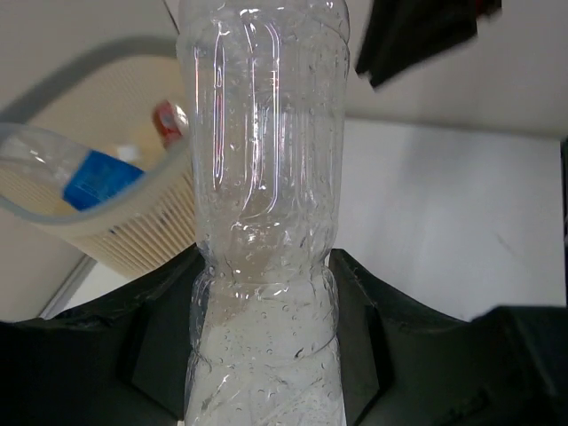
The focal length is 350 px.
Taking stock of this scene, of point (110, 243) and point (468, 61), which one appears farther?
point (468, 61)

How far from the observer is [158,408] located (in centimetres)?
9.0

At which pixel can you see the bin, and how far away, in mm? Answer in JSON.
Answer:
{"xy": [115, 235], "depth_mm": 283}

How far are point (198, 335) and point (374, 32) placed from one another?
25.2 centimetres

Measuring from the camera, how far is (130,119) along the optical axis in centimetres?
47.5

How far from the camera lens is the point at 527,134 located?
58.9 centimetres

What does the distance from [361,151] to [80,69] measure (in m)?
0.452

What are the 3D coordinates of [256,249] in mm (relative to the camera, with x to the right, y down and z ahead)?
(-11, 13, 133)

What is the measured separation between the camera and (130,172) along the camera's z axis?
1.245 ft

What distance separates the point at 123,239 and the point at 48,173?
0.532ft

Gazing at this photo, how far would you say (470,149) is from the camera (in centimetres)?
59.2

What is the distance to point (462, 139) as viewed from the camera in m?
0.609

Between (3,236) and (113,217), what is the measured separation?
378 mm

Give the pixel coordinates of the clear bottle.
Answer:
(263, 223)

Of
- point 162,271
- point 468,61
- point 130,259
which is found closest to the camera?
point 162,271

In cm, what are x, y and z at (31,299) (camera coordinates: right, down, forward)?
(-41.6, 13.7, 56.8)

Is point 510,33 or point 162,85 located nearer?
point 162,85

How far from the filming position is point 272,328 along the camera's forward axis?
134mm

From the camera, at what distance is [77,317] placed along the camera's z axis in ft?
0.233
